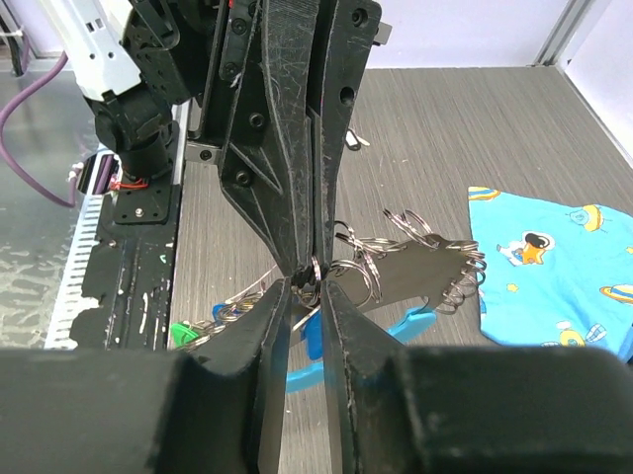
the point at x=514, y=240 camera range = 0.517 m
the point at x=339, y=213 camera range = 0.540 m
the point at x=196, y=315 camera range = 0.448 m
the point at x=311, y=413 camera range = 0.397 m
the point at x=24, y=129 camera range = 0.600 m
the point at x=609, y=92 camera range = 0.684 m
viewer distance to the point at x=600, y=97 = 0.702 m
